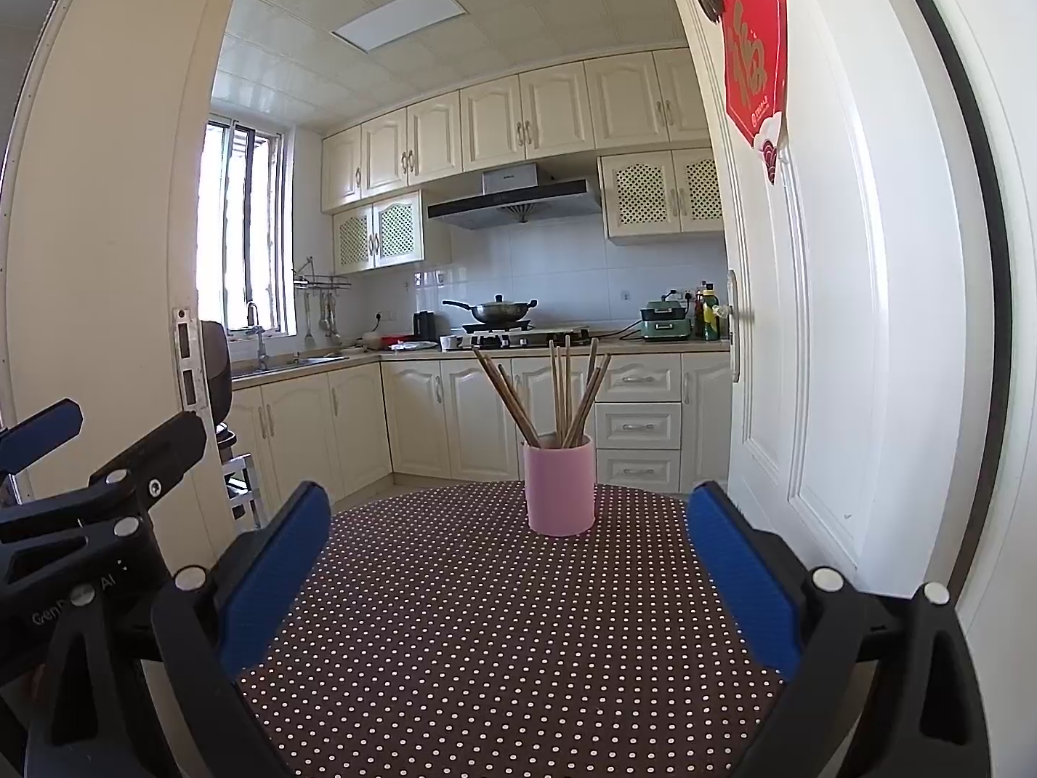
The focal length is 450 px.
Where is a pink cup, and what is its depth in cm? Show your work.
Location: (559, 475)
Edges: (524, 488), (593, 485)
Apparent size = √((593 - 524)² + (488 - 485)²) = 69 px
Physical size ≈ 7.8 cm
Distance from the camera = focal length · physical size / apparent size = 450 · 7.8 / 69 = 50.9 cm
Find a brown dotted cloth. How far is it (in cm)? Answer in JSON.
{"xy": [466, 669], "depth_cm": 27.5}
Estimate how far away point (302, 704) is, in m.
0.22
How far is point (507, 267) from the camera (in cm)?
262.8
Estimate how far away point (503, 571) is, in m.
0.42
